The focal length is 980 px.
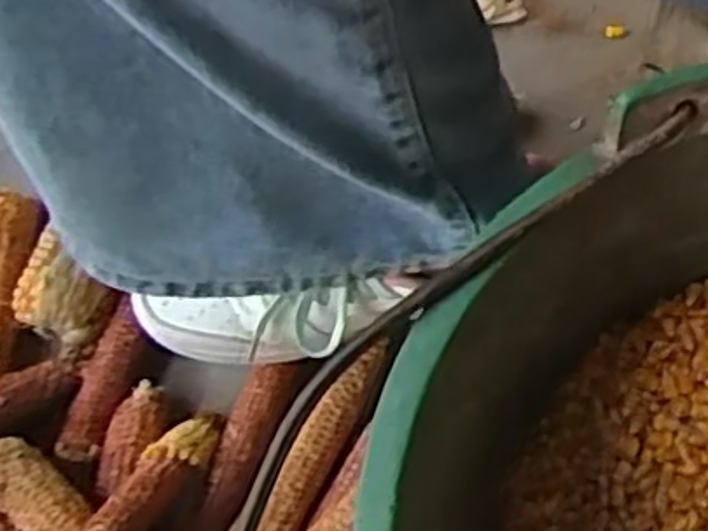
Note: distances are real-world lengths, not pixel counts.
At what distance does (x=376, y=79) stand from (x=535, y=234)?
3.06 inches

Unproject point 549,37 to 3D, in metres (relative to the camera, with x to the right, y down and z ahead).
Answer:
(0.133, -0.154, 0.654)

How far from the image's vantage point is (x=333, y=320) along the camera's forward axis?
1.715 ft

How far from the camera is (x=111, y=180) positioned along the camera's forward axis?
0.42m

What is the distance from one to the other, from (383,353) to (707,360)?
0.21m

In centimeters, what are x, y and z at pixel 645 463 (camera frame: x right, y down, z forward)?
(13.5, 9.3, 44.0)

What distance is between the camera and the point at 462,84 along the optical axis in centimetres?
39.1

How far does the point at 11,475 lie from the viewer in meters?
0.58

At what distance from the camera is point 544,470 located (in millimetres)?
463

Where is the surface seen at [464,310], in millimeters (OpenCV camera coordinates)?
(40, 15, 341)

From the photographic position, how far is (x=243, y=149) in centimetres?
41.2

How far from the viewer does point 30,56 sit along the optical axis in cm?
37.1

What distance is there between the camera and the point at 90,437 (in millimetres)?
613

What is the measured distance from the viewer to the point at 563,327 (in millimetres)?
433
